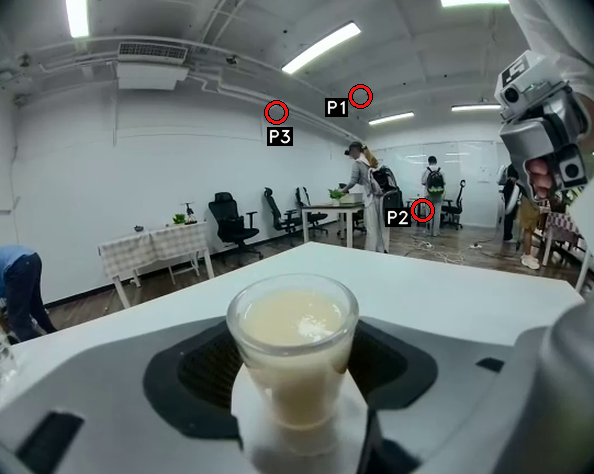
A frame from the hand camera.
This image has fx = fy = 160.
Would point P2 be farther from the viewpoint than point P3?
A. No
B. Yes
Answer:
B. Yes
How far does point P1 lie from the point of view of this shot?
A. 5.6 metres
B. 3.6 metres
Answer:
B. 3.6 metres
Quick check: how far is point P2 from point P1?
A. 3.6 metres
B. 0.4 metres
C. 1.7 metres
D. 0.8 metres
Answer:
A. 3.6 metres
